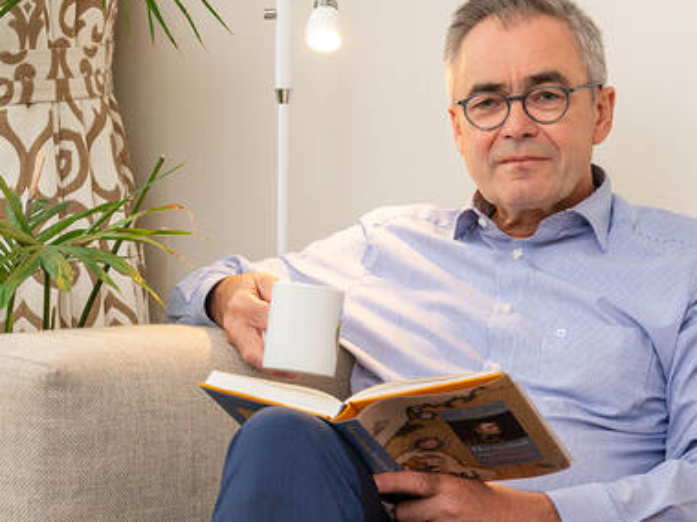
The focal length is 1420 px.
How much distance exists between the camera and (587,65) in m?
1.90

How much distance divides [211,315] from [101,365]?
35cm

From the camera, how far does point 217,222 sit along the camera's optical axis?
9.30 feet

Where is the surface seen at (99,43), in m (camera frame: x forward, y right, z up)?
(2.70, -0.47, 0.41)

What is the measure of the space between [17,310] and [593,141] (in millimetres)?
1107

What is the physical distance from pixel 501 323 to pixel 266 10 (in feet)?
3.29

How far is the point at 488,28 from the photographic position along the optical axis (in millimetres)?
1896

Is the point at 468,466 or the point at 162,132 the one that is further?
the point at 162,132

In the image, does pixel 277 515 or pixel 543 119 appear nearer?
pixel 277 515

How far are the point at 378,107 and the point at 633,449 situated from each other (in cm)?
100

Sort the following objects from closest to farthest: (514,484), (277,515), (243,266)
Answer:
(277,515) < (514,484) < (243,266)

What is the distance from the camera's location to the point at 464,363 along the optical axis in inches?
74.1

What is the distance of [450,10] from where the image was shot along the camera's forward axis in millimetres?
2442

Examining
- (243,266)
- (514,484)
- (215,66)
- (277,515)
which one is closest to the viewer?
(277,515)

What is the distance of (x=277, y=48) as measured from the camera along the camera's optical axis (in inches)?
91.3

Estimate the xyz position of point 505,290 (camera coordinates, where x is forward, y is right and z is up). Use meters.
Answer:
(1.89, 0.21, -0.04)

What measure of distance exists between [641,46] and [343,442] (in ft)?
3.18

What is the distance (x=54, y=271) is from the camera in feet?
6.19

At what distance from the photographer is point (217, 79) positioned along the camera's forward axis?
2832 mm

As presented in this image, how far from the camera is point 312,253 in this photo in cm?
212

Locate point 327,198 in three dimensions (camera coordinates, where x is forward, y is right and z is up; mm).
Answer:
(2631, -40, 115)

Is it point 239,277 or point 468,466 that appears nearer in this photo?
point 468,466

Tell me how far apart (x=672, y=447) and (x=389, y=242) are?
53 cm
